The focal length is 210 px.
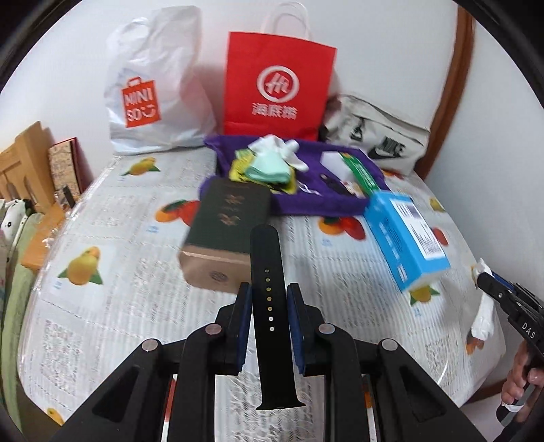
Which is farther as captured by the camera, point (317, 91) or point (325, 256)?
point (317, 91)

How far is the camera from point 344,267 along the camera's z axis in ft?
0.874

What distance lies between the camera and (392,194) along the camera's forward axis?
11.77 inches

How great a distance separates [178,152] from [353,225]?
383 millimetres

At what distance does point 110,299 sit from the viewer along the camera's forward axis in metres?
0.182

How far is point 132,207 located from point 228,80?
320 mm

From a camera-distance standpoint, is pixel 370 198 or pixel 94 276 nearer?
pixel 94 276

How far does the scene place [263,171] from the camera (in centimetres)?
29.5

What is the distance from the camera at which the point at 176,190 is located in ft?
1.041

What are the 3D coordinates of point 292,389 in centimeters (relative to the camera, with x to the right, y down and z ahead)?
(1.4, 8.8, 9.6)

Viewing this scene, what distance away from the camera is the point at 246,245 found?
0.188 metres

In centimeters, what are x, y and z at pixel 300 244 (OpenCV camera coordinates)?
(4.3, 1.1, 28.1)

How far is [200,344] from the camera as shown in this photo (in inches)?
2.69

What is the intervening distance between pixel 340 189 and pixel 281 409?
14.17 inches

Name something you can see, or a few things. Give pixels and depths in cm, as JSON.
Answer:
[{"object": "white sock", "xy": [279, 150], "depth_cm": 32.2}, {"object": "green-white box", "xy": [357, 172], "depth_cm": 37.0}, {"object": "mint cloth", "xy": [272, 168], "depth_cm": 30.1}, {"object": "black watch strap", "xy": [269, 289], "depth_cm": 12.3}, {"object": "Nike bag", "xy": [377, 139], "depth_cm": 43.6}, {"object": "fruit-print tablecloth", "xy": [119, 279], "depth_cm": 20.1}]

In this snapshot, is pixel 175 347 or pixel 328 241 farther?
pixel 328 241

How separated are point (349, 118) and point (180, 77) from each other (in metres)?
0.395

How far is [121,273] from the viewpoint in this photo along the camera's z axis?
206 mm
